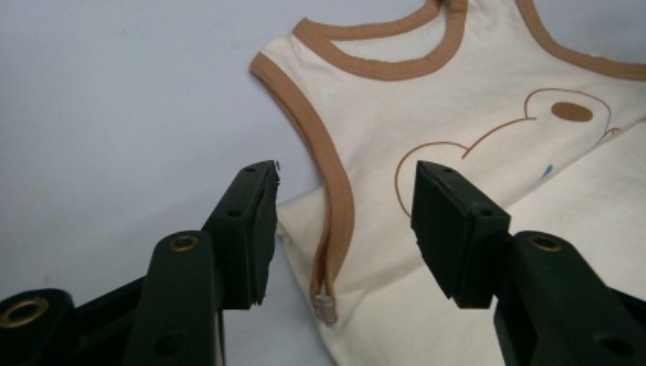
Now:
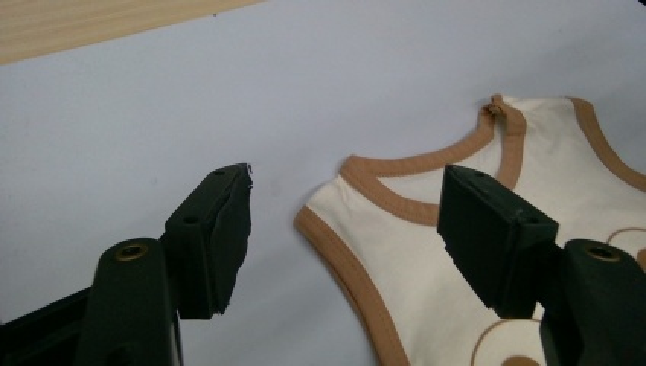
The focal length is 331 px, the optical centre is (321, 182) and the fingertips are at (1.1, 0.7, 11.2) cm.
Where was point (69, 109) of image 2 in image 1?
out of view
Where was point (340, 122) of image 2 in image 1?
out of view
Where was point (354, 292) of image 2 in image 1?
[298, 118]
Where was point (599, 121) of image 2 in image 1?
[535, 2]
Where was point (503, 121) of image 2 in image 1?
[448, 1]
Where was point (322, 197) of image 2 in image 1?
[275, 46]
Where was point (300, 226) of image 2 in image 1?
[254, 68]
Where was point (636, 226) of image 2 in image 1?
[554, 87]
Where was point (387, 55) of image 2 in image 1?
out of view
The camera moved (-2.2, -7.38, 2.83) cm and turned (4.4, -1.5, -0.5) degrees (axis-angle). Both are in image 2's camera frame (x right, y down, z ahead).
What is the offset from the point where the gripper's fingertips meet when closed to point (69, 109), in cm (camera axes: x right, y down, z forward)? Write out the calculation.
Same point in image 1: out of view, so can't triangulate
Estimated depth ≈ 18.4 cm
Right of the camera ≈ -14.2 cm
Down from the camera ≈ -4.1 cm
From the fingertips = (right, down, depth) - fingertips = (-14.2, -4.1, 18.4) - (1.1, 0.7, 11.2) = (-15.3, -4.8, 7.2) cm
Between the fingers? no
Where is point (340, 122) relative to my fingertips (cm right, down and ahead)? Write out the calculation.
Same point in image 1: out of view, so can't triangulate
Estimated depth ≈ 20.7 cm
Right of the camera = (x - centre x) * depth / focal length = (340 - 321) * 20.7 / 331 = 1.2 cm
Down from the camera = (y - centre y) * depth / focal length = (122 - 182) * 20.7 / 331 = -3.8 cm
From the fingertips = (right, down, depth) - fingertips = (1.2, -3.8, 20.7) - (1.1, 0.7, 11.2) = (0.1, -4.5, 9.5) cm
Between the fingers? no
